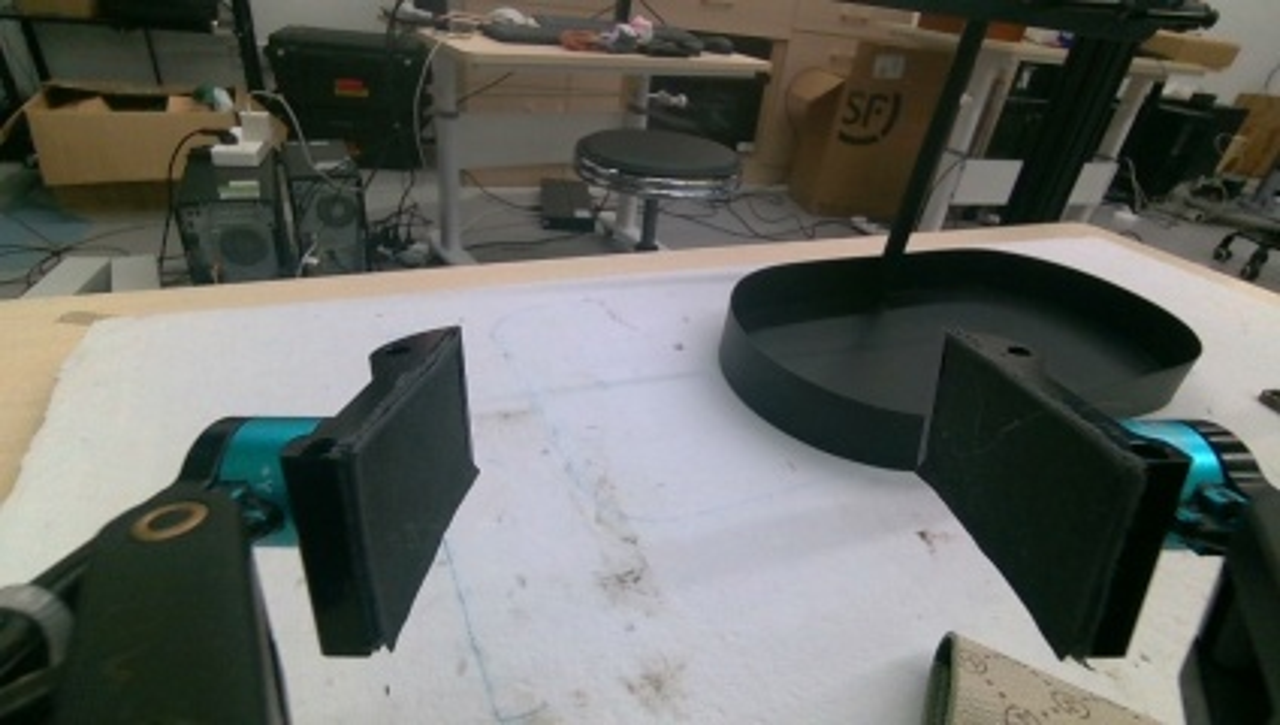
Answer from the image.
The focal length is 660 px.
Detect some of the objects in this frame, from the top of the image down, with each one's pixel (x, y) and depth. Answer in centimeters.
- black computer tower: [366, 92], 232.5 cm
- black computer tower: [716, 110], 285.8 cm
- cardboard box: [864, 128], 254.0 cm
- cardboard box: [83, 134], 198.9 cm
- white desk: [463, 143], 198.0 cm
- black computer tower: [1169, 143], 345.1 cm
- white power strip: [249, 152], 137.8 cm
- black round stool: [653, 167], 111.7 cm
- black computer tower: [327, 203], 148.3 cm
- black computer tower: [230, 225], 126.0 cm
- black oval tray: [846, 367], 35.8 cm
- white desk: [632, 542], 23.5 cm

